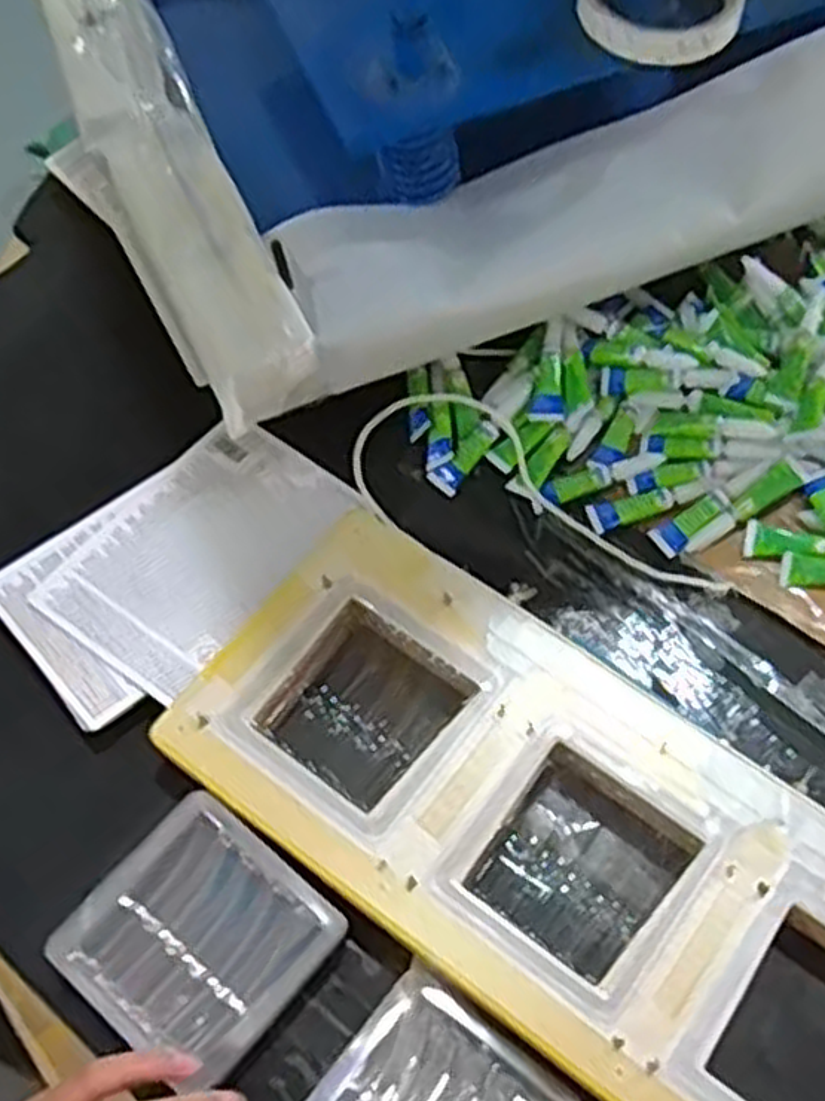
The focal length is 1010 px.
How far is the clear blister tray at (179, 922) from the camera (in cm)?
48.0
